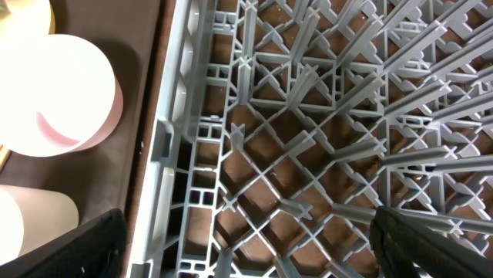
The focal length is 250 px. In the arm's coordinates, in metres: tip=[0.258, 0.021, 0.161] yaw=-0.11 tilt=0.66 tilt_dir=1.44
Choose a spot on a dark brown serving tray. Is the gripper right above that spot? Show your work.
Dark brown serving tray: at (86, 174)
Going straight down, the gripper lands at: (240, 210)
Error right in the picture ≈ -0.163 m
Error up in the picture ≈ 0.033 m
Picture right, in the arm's axes = (cos(yaw), sin(yaw)) = (cos(-0.11), sin(-0.11)) = (0.994, -0.110)
Picture up, in the arm's axes = (-sin(yaw), cos(yaw)) = (0.110, 0.994)
Move = error right · picture right + error up · picture up = -0.163 · (0.994, -0.110) + 0.033 · (0.110, 0.994) = (-0.158, 0.051) m
New position = tip + move = (0.258, 0.021) + (-0.158, 0.051) = (0.100, 0.072) m
Length of the move = √((-0.158)² + 0.051²) = 0.166 m
Lined up (within 0.02 m)? 0.166 ≥ 0.02, so no
